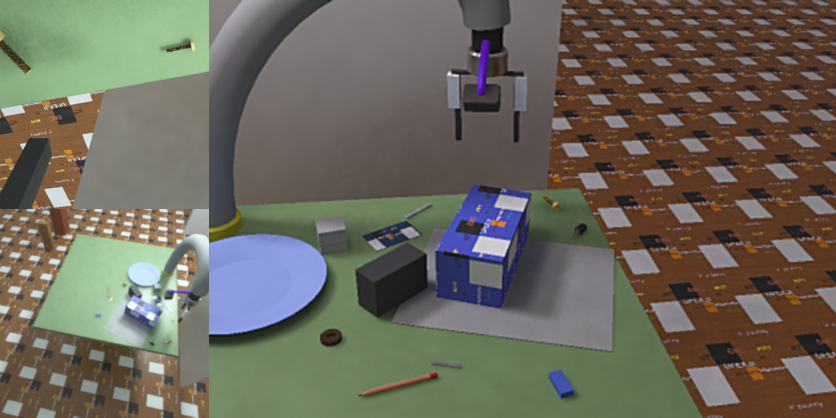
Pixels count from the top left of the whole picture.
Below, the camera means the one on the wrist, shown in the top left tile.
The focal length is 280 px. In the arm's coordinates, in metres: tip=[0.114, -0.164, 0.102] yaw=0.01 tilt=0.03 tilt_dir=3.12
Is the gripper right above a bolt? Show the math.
Bolt: at (182, 47)
Spot straight below the gripper: (144, 48)
Offset right in the image ≈ 0.033 m
Offset up in the image ≈ 0.004 m
Image right, in the arm's axes = (cos(yaw), sin(yaw)) = (cos(0.01), sin(0.01)) = (1.000, 0.010)
Image up, in the arm's axes = (-sin(yaw), cos(yaw)) = (-0.010, 1.000)
Move = offset right × image right + offset up × image up = 0.033 × (1.000, 0.010) + 0.004 × (-0.010, 1.000) = (0.033, 0.004) m
New position = tip + move = (0.114, -0.164) + (0.033, 0.004) = (0.147, -0.160) m
Length of the move = √(0.033² + 0.004²) = 0.033 m
Lined up (within 0.02 m)? 0.033 ≥ 0.02, so no
